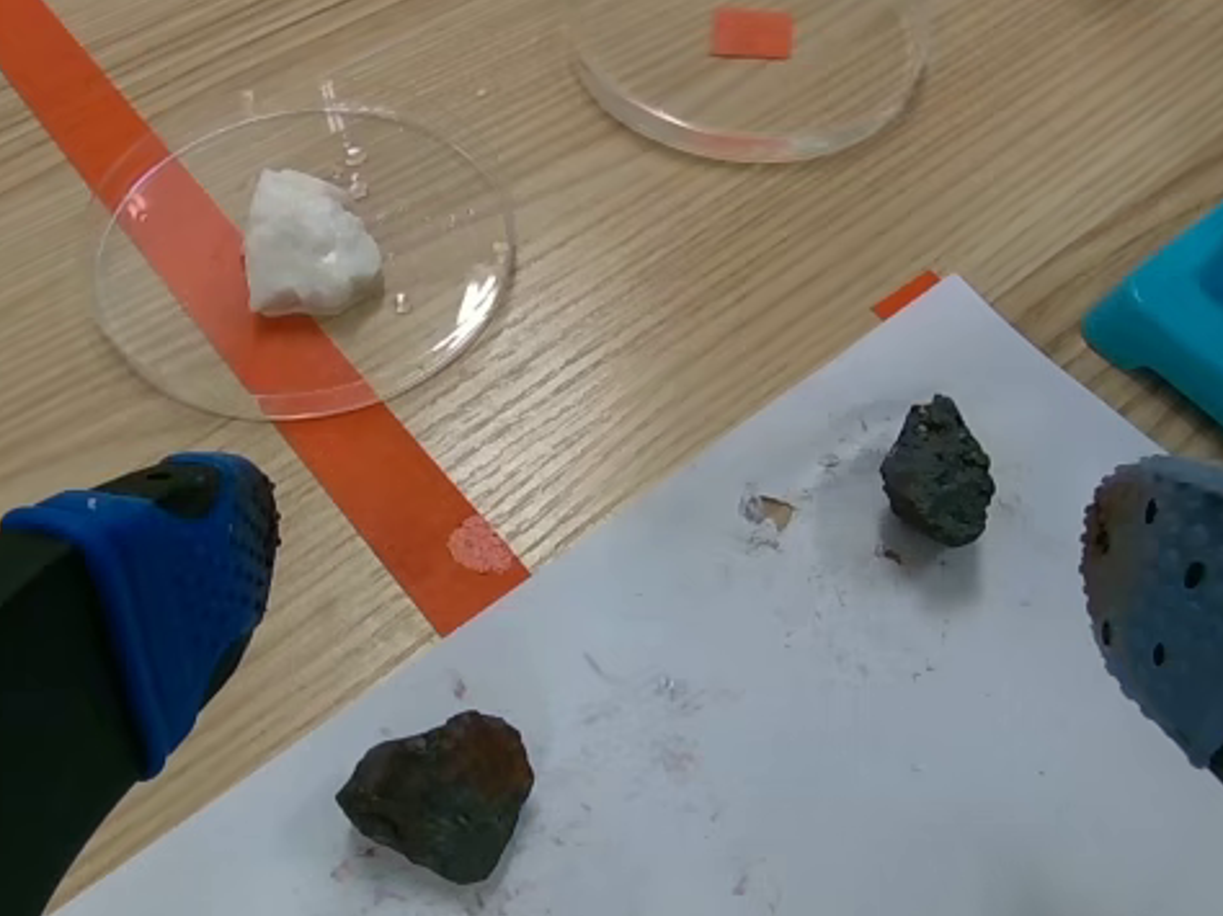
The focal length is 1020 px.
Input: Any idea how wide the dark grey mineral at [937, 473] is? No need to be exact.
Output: About 2 cm.
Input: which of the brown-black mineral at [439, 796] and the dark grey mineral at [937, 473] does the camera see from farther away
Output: The dark grey mineral.
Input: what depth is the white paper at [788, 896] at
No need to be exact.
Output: About 16 cm.
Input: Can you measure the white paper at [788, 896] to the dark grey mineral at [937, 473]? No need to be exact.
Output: About 8 cm.
